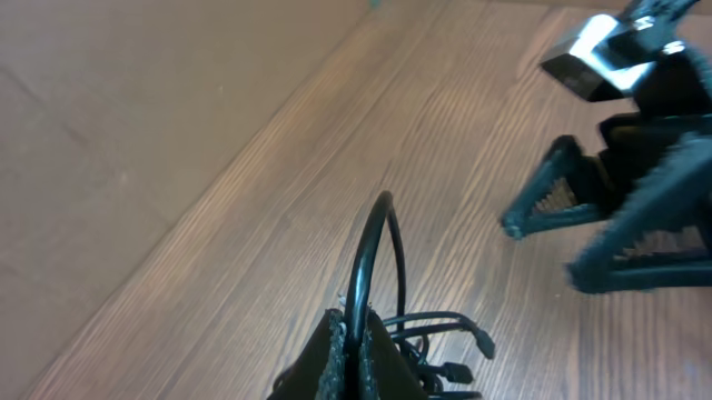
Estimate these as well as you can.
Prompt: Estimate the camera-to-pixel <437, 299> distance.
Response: roughly 41.4 cm

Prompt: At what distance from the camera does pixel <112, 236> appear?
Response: roughly 47.6 cm

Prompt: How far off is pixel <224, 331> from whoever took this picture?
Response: roughly 43.5 cm

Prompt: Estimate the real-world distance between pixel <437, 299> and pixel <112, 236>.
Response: roughly 42.6 cm

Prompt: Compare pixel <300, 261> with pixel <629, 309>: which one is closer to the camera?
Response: pixel <629, 309>

